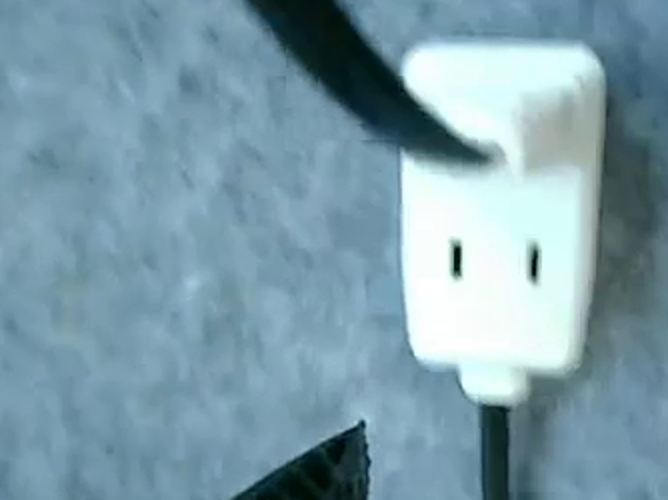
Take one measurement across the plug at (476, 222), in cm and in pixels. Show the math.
Physical span ≈ 2.9 cm
Endpoints: (402, 221), (596, 225)
Span in the image = √((596 − 402)² + (225 − 221)²) = 194 px
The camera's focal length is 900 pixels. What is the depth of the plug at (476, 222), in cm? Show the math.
Depth = focal length × physical span / span in the image = 900 × 2.9 / 194 = 13.5 cm
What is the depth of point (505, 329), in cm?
14.3
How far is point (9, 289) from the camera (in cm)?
17.1
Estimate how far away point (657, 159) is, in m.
0.151
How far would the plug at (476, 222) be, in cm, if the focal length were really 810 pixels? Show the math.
Depth = focal length × physical span / span in the image = 810 × 2.9 / 194 = 12.1 cm
